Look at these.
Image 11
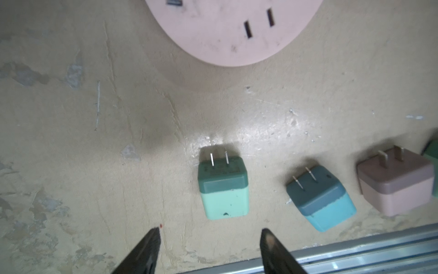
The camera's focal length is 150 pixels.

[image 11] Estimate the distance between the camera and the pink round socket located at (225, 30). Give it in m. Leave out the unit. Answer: 0.082
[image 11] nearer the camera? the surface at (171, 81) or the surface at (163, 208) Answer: surface at (171, 81)
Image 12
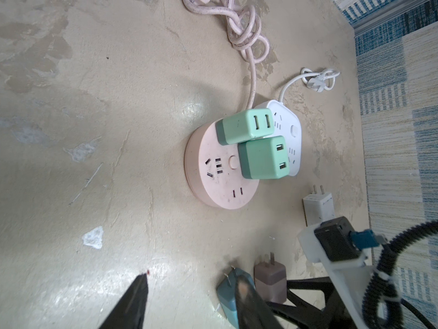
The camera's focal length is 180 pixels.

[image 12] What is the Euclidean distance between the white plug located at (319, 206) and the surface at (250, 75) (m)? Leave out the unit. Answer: 0.244
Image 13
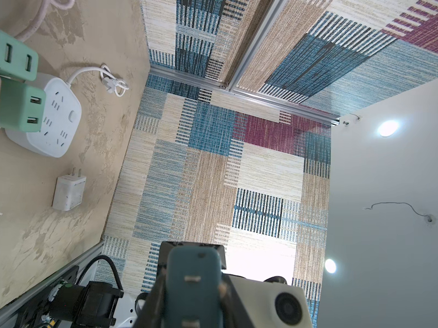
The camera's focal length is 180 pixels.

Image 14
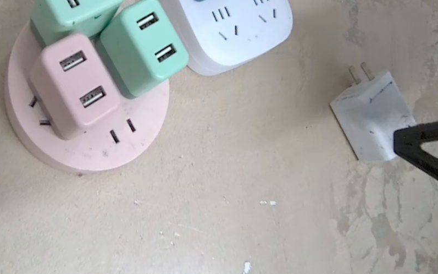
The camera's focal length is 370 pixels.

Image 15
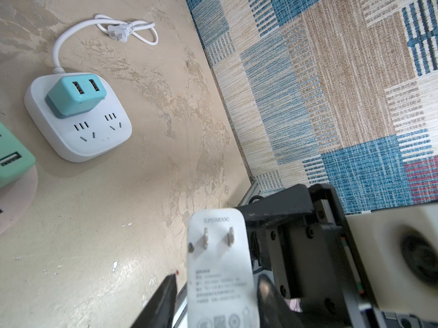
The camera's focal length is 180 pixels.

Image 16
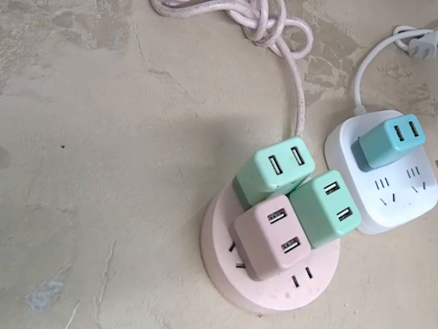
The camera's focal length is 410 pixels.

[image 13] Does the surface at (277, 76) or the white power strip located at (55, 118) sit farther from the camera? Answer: surface at (277, 76)
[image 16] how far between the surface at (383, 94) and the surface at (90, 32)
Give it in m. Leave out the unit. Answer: 0.276
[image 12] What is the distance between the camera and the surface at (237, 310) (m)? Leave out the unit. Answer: 0.090
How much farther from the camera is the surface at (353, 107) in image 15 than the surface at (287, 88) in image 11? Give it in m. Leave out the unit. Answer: 0.410
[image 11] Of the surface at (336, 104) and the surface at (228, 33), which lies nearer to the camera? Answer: surface at (228, 33)
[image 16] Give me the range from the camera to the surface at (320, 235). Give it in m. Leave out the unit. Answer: 0.261
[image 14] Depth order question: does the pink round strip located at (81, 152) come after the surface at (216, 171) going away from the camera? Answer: no
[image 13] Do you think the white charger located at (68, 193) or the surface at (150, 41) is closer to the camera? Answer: white charger located at (68, 193)
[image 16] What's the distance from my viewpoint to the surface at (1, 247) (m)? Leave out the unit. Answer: 0.268
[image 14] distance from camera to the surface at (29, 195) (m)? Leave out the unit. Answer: 0.206
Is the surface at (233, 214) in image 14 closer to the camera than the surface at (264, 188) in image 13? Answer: yes
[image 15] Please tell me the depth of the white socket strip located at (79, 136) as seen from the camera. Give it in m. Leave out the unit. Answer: 0.217
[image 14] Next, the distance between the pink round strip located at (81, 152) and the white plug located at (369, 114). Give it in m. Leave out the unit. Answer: 0.246
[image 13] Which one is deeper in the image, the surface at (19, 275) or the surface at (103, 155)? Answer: surface at (103, 155)
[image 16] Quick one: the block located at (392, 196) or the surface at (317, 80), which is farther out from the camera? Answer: surface at (317, 80)
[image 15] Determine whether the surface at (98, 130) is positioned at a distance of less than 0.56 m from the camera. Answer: yes
